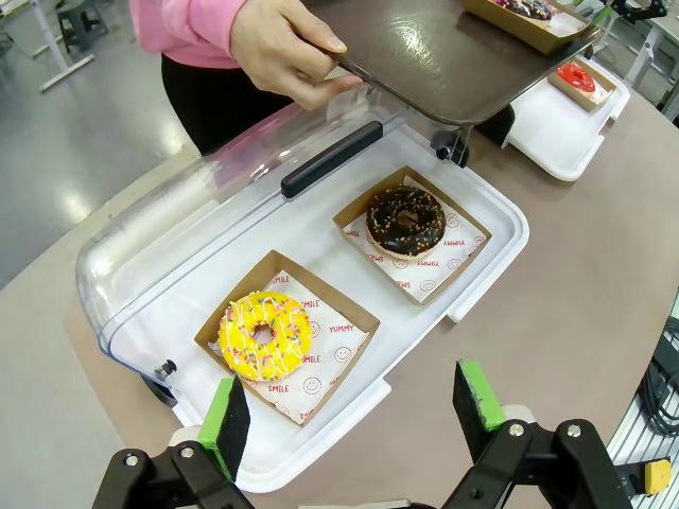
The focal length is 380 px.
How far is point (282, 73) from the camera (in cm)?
27.9
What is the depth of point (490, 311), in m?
0.42
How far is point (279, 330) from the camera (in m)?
0.37
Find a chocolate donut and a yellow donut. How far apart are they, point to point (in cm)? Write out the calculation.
Chocolate donut: pixel (404, 217), depth ≈ 43.6 cm
Yellow donut: pixel (253, 360), depth ≈ 35.3 cm
Difference in the image plane ≈ 21.4 cm
Depth difference = 43.6 − 35.3 = 8.3 cm
Total distance = √(difference in the image plane² + depth difference²) = √(21.4² + 8.3²) = 23.0 cm
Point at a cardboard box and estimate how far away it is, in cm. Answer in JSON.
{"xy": [274, 262], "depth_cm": 41.2}
